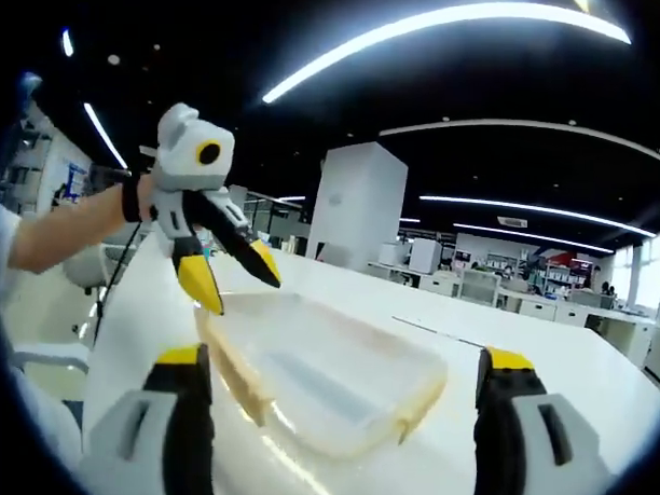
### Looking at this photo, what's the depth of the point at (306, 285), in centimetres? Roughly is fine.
Roughly 73 cm

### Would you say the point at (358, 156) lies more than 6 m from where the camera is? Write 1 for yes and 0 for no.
0

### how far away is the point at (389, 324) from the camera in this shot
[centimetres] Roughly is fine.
Roughly 46 cm

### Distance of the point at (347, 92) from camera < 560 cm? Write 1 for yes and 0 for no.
1

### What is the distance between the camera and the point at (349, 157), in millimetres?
Roughly 3364 mm

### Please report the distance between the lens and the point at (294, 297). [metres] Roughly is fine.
Roughly 0.26 m

